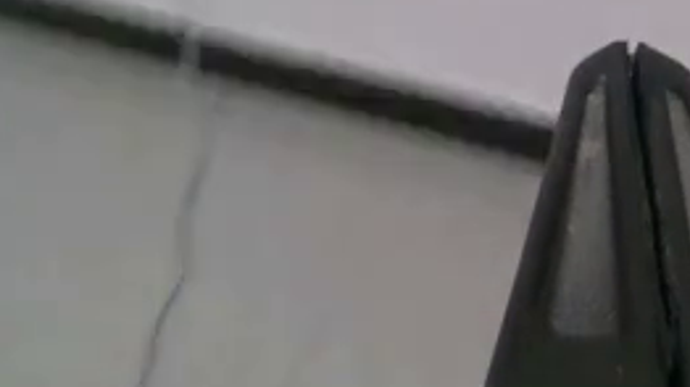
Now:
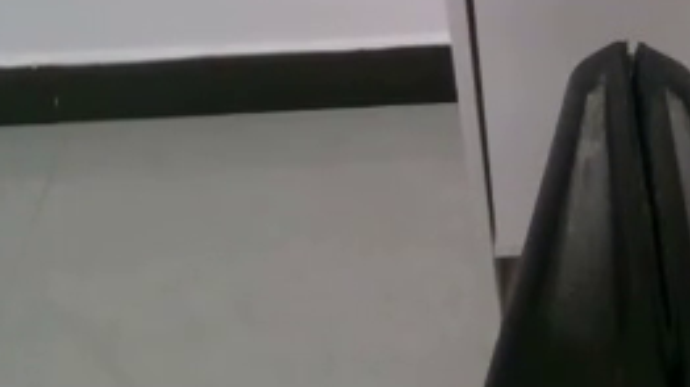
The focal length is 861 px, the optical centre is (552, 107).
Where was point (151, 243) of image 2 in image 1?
[498, 246]
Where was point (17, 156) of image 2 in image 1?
[414, 152]
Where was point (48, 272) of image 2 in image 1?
[421, 243]
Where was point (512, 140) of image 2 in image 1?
out of view
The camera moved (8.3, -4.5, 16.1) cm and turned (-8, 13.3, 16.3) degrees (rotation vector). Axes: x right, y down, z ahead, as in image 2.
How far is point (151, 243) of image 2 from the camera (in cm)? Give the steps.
In image 1: (498, 246)
Lens distortion: small
With the camera's turn undone = (498, 246) rotated by (8, -13.3, -16.3) degrees = (321, 167)
Shift in x = 321 - 151 = 170 px
Pixels from centre = 321 - 552 = -231 px
Depth = (focal length * move right - pixels from centre * move ahead) / shift = (861 * 8.3 - (-231) * 16.1) / 170 = (7146.3 - (-3719.1)) / 170 = 10865.4 / 170 = 63.9 cm
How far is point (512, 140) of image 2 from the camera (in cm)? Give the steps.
In image 1: out of view, so can't triangulate
Estimated depth ~ 41.3 cm
